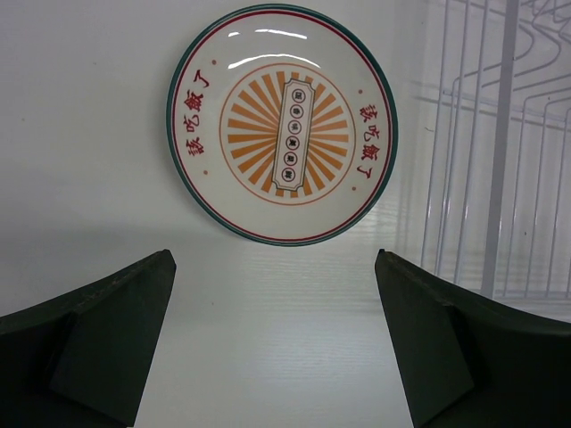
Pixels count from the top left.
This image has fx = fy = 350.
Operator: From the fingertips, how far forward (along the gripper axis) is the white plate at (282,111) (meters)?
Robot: 0.182 meters
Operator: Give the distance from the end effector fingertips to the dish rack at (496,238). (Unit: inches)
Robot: 13.0 inches
